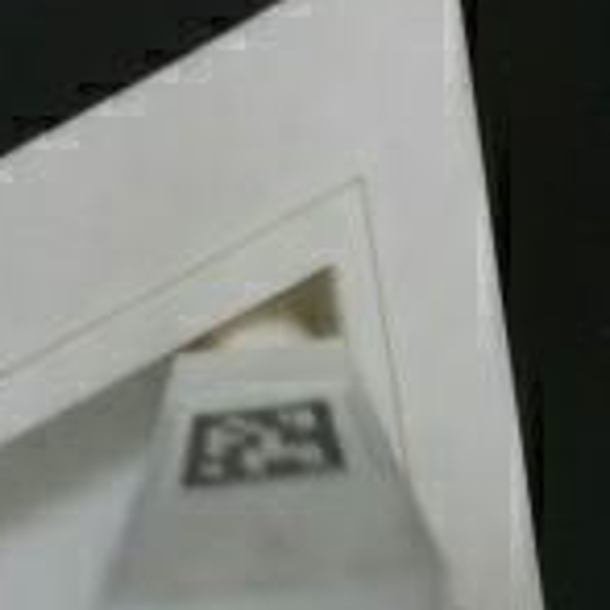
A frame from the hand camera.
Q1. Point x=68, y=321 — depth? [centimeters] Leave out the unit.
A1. 11.3

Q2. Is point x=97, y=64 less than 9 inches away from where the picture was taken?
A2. Yes.

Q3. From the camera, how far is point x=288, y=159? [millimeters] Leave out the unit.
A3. 113

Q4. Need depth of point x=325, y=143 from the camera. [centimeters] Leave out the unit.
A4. 11.4

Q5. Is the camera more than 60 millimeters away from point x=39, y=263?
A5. Yes.

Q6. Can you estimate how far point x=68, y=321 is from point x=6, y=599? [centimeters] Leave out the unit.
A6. 5.3

